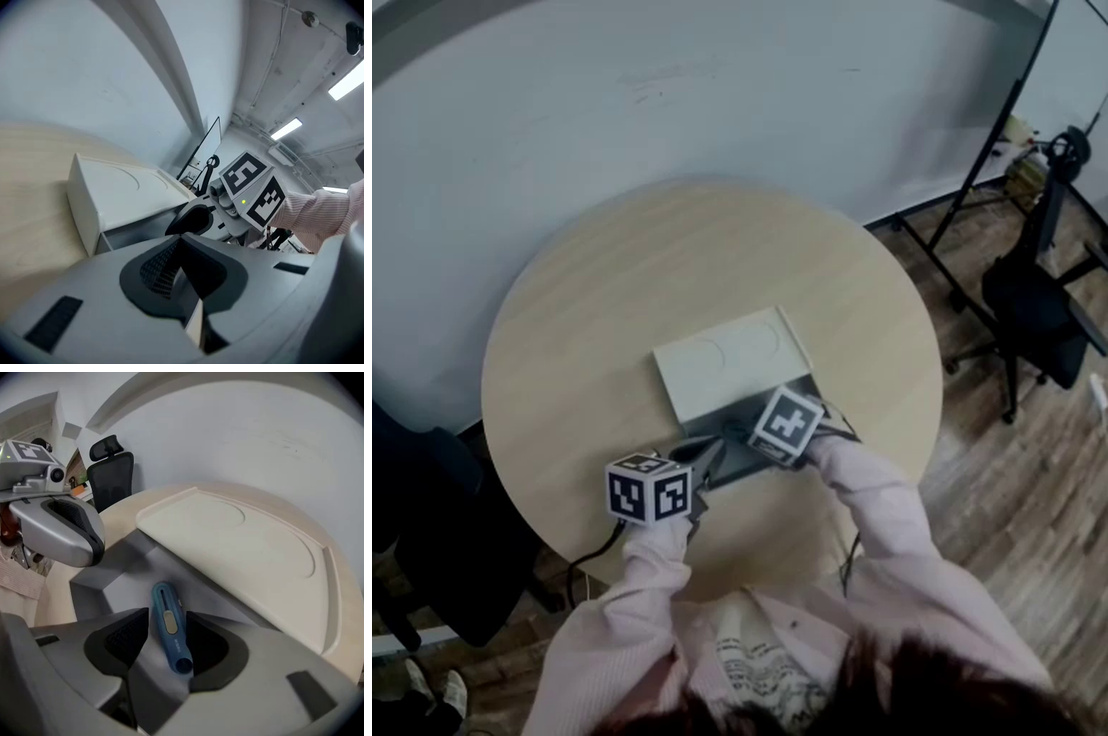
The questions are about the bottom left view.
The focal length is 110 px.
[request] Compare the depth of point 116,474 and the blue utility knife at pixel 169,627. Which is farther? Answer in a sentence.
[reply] When point 116,474 and the blue utility knife at pixel 169,627 are compared by camera distance, the farther is point 116,474.
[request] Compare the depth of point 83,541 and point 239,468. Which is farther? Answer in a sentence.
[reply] When point 83,541 and point 239,468 are compared by camera distance, the farther is point 239,468.
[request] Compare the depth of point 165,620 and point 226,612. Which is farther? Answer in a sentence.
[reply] When point 165,620 and point 226,612 are compared by camera distance, the farther is point 226,612.
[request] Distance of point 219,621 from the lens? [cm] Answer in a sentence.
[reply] The camera sees point 219,621 at a depth of 6.8 cm.
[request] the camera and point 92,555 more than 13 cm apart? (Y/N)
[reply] N.
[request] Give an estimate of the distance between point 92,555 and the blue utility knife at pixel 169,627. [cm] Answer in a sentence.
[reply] The real-world distance between point 92,555 and the blue utility knife at pixel 169,627 is approximately 9.7 cm.
